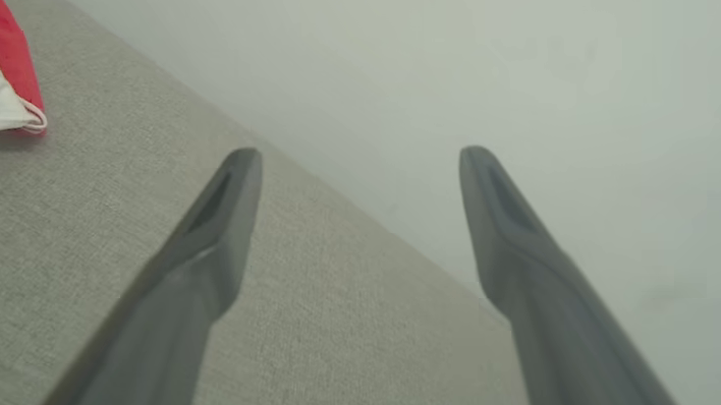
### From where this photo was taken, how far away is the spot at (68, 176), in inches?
~11.1 inches

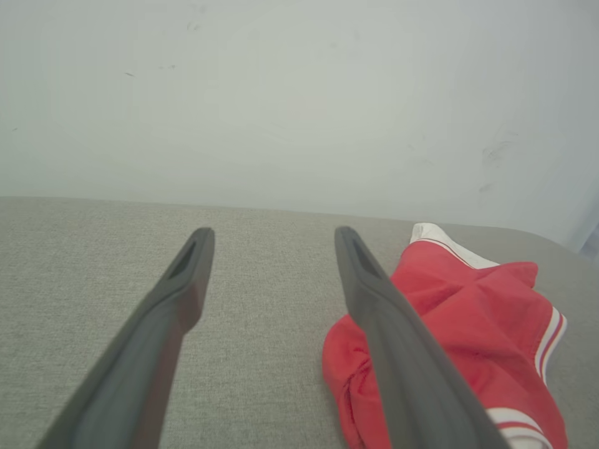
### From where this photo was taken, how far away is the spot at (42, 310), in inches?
~9.2 inches

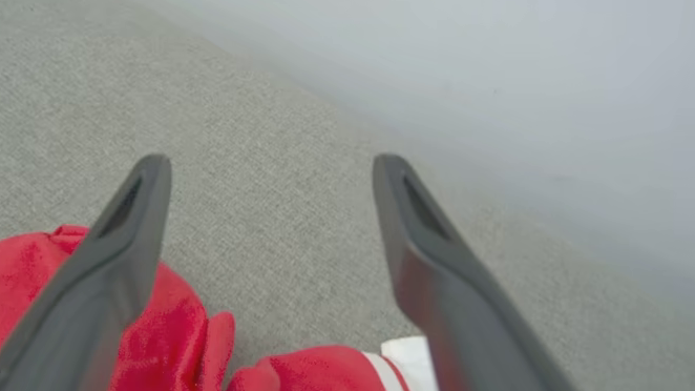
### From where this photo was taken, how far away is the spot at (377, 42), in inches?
~19.7 inches

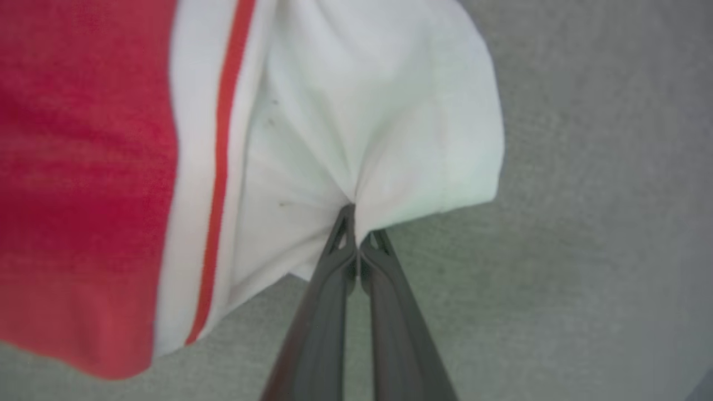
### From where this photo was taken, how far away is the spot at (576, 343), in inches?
~5.7 inches

